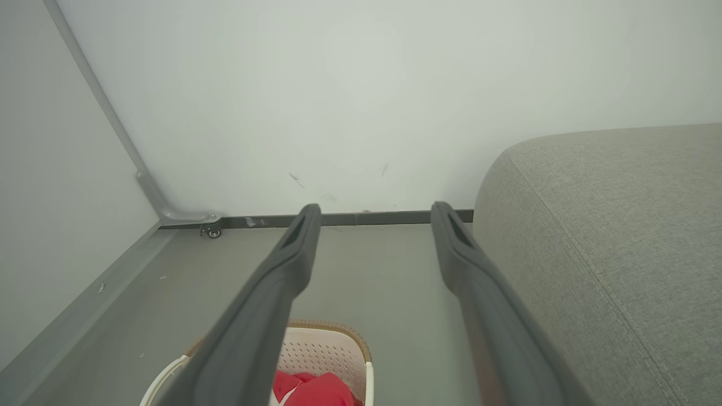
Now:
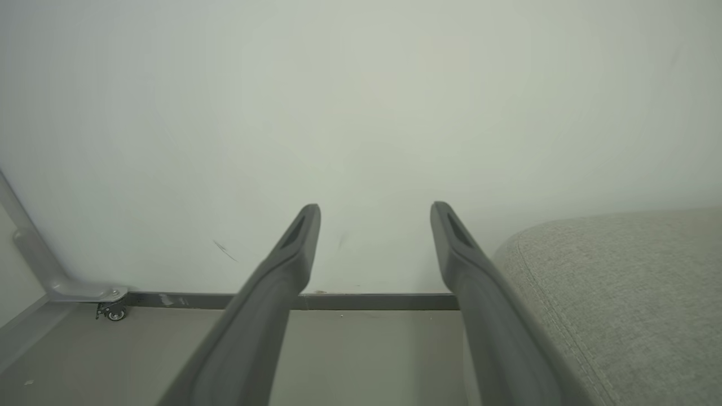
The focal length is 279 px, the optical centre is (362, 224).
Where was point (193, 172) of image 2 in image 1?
[275, 118]
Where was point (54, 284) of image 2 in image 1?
[165, 213]
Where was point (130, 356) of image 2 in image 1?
[233, 257]
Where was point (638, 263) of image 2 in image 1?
[575, 146]
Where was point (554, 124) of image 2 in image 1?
[549, 66]
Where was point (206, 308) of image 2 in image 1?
[280, 227]
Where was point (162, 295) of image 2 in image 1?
[247, 218]
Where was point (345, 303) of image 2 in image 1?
[386, 219]
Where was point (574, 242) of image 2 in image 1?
[544, 141]
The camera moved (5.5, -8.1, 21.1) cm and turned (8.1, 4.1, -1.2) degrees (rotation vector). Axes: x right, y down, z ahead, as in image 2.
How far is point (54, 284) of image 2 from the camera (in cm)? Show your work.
Match in image 1: (165, 213)
Lens distortion: too large to triangulate
Depth ≈ 67.6 cm
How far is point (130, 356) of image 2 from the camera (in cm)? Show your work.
Match in image 1: (233, 257)
Lens distortion: too large to triangulate
Depth ≈ 60.8 cm
